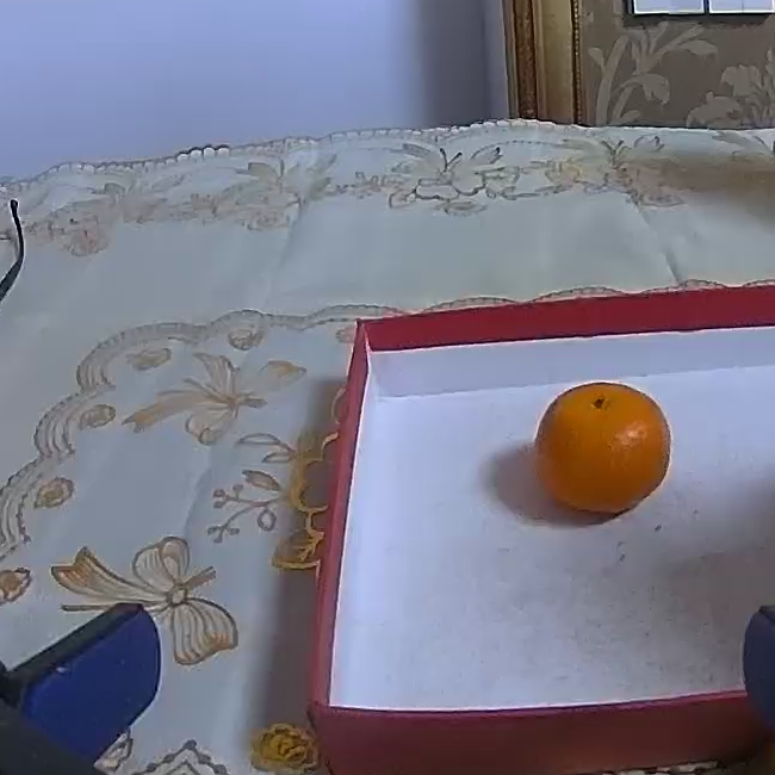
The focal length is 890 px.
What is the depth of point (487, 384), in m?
0.358
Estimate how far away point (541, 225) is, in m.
0.508
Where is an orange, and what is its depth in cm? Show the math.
Position in the image: (600, 434)
Endpoints: (535, 448), (669, 448)
Apparent span = 669 − 535 = 134 px
True span ≈ 4.3 cm
Distance from the camera = focal length × true span ÷ apparent span = 890 × 4.3 ÷ 134 = 28.6 cm
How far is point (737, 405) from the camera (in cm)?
33.4
